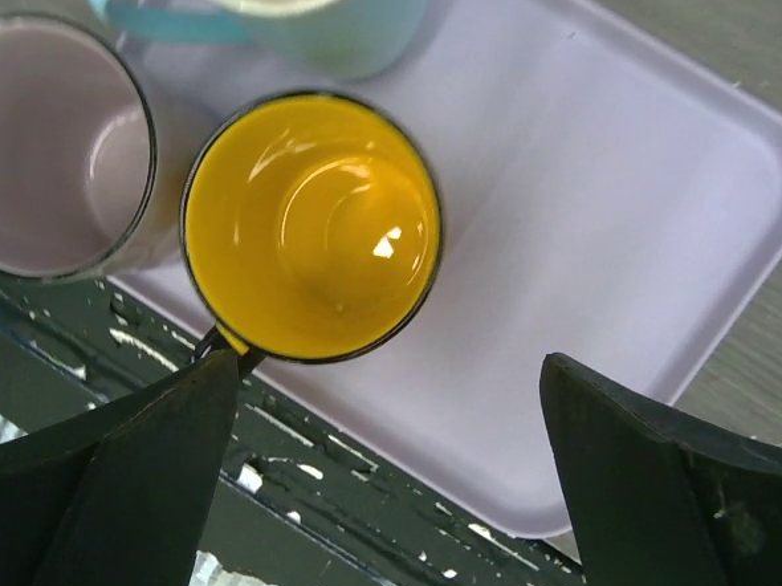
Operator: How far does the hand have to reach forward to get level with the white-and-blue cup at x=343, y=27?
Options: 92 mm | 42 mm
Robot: 92 mm
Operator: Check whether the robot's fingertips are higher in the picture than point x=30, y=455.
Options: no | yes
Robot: yes
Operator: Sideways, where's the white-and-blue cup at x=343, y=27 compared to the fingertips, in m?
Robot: 0.014 m to the left
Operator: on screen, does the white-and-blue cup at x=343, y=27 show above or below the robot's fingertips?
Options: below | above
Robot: above
